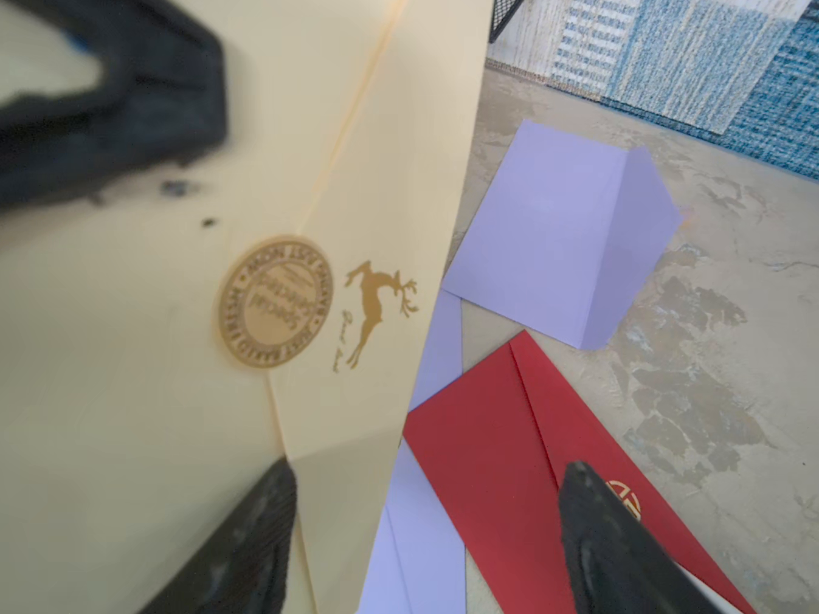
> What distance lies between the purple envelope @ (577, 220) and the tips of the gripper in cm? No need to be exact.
31 cm
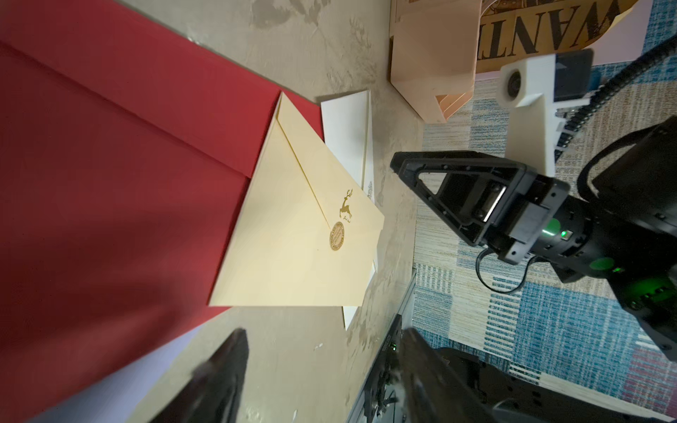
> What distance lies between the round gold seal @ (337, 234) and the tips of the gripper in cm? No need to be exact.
12 cm
